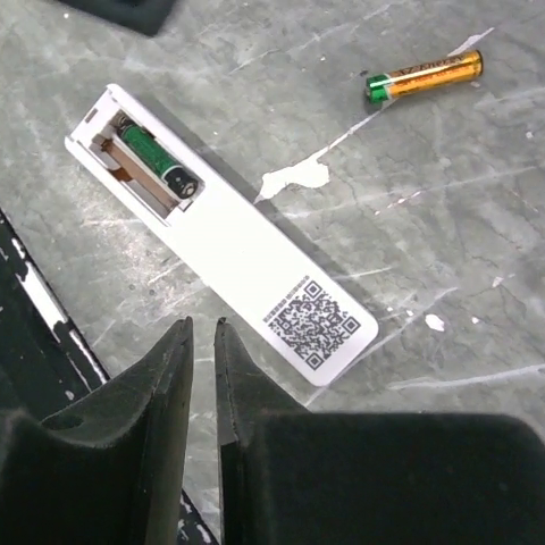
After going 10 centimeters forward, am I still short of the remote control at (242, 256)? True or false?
False.
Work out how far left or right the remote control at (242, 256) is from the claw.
0.5 inches to the right.
